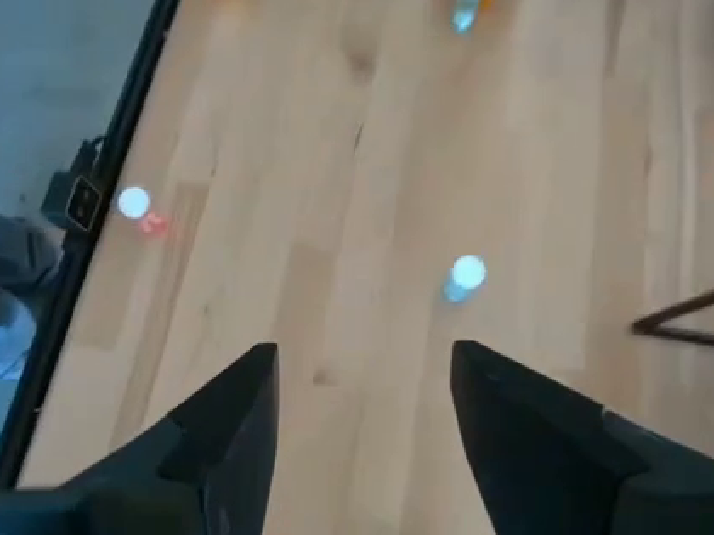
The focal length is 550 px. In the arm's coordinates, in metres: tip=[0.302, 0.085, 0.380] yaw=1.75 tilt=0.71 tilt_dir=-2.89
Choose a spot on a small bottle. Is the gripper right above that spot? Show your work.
Small bottle: at (466, 275)
Spot straight below the gripper: (359, 452)
Error right in the picture ≈ 0.092 m
Error up in the picture ≈ 0.137 m
Picture right, in the arm's axes = (cos(yaw), sin(yaw)) = (cos(1.75), sin(1.75)) = (-0.178, 0.984)
Picture up, in the arm's axes = (-sin(yaw), cos(yaw)) = (-0.984, -0.178)
Move = error right * picture right + error up * picture up = 0.092 * (-0.178, 0.984) + 0.137 * (-0.984, -0.178) = (-0.151, 0.066) m
Target = tip + move = (0.302, 0.085) + (-0.151, 0.066) = (0.151, 0.151) m
Distance to move = sqrt((-0.151)^2 + 0.066^2) = 0.165 m
Lined up (within 0.02 m)? 0.165 >= 0.02, so no
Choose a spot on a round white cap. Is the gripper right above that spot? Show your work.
Round white cap: at (135, 201)
Spot straight below the gripper: (359, 452)
Error right in the picture ≈ -0.194 m
Error up in the picture ≈ 0.211 m
Picture right, in the arm's axes = (cos(yaw), sin(yaw)) = (cos(1.75), sin(1.75)) = (-0.178, 0.984)
Picture up, in the arm's axes = (-sin(yaw), cos(yaw)) = (-0.984, -0.178)
Move = error right * picture right + error up * picture up = -0.194 * (-0.178, 0.984) + 0.211 * (-0.984, -0.178) = (-0.173, -0.228) m
Target = tip + move = (0.302, 0.085) + (-0.173, -0.228) = (0.129, -0.143) m
Distance to move = sqrt((-0.173)^2 + (-0.228)^2) = 0.286 m
Lined up (within 0.02 m)? 0.286 >= 0.02, so no
